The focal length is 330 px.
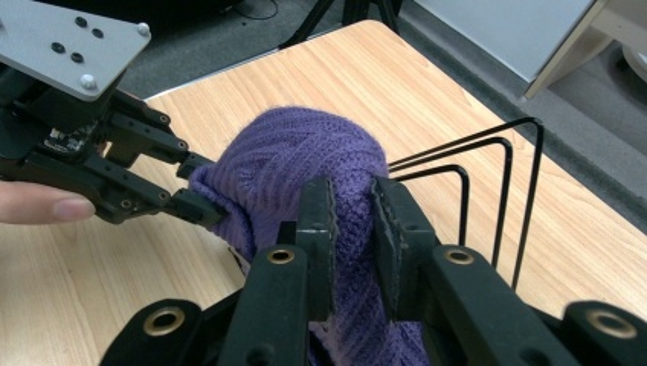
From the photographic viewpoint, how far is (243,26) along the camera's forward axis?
4.688 ft

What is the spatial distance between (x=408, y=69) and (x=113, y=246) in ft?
1.310

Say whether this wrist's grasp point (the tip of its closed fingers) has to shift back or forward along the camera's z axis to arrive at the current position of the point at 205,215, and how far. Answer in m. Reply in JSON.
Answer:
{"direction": "forward", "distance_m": 0.108}

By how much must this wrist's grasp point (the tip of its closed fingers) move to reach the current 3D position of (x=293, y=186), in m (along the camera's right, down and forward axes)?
(-0.021, -0.007, 0.025)

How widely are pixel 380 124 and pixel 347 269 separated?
31.8cm

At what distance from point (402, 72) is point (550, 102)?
115.5cm

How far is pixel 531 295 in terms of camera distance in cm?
29.5

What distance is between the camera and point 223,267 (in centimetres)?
29.1

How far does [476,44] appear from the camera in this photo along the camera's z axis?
4.383 feet

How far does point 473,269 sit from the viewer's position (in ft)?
0.215

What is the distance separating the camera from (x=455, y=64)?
4.542 feet

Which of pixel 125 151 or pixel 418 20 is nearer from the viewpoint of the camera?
pixel 125 151

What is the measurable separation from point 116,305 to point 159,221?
77mm

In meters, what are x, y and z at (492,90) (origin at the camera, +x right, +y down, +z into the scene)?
(0.670, -0.367, 1.297)

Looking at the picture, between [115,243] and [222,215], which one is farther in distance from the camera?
[115,243]

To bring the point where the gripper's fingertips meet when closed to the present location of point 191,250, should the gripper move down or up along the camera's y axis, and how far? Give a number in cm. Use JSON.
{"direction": "down", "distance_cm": 5.2}

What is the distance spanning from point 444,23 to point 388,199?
156.2cm

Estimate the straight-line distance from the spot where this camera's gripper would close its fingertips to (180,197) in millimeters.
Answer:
139

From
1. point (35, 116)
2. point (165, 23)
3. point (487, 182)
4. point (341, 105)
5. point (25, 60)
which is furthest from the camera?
point (165, 23)

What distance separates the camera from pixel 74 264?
281mm

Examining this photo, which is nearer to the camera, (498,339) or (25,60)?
(498,339)

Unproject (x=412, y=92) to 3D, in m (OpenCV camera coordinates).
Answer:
(0.116, -0.117, 0.424)

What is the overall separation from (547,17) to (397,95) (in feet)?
3.402

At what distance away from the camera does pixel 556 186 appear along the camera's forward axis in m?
0.361

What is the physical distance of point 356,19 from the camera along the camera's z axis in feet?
4.355

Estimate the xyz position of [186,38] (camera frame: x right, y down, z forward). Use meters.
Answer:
(-0.559, -0.600, 1.361)

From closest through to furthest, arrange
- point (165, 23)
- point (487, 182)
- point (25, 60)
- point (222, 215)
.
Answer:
point (25, 60) → point (222, 215) → point (487, 182) → point (165, 23)
